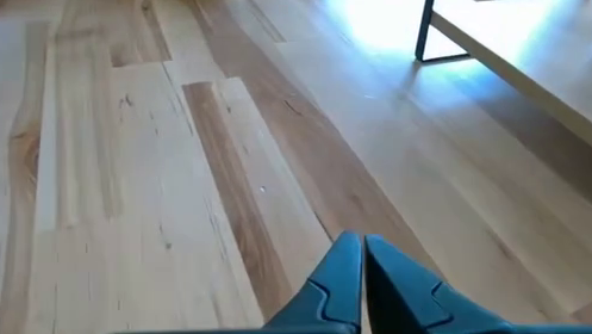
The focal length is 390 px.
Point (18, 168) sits 227 millimeters from the camera.
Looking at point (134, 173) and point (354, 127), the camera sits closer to point (134, 173).
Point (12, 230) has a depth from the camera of 196 millimeters.
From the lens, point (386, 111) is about 282 millimeters away.
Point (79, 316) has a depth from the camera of 165 millimeters.
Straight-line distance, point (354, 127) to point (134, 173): 141 millimeters.
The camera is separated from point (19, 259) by 184 millimeters.
